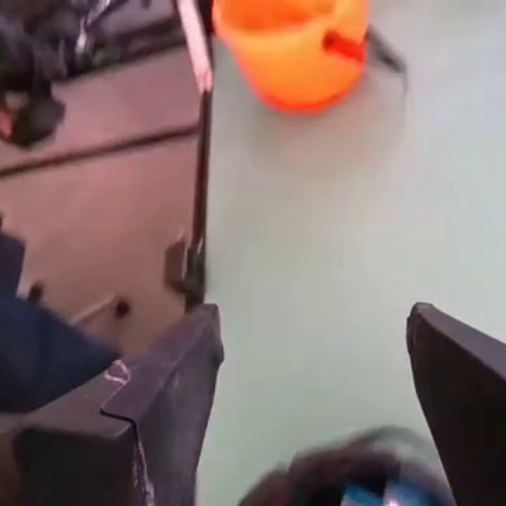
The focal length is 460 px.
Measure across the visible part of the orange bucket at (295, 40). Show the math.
True span ≈ 15.0 cm
Opposite edges: (235, 55), (363, 55)
Span in the image = 363 - 235 = 128 px
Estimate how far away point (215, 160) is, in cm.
61.0
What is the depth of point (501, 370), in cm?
7.2
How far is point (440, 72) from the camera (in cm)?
57.1
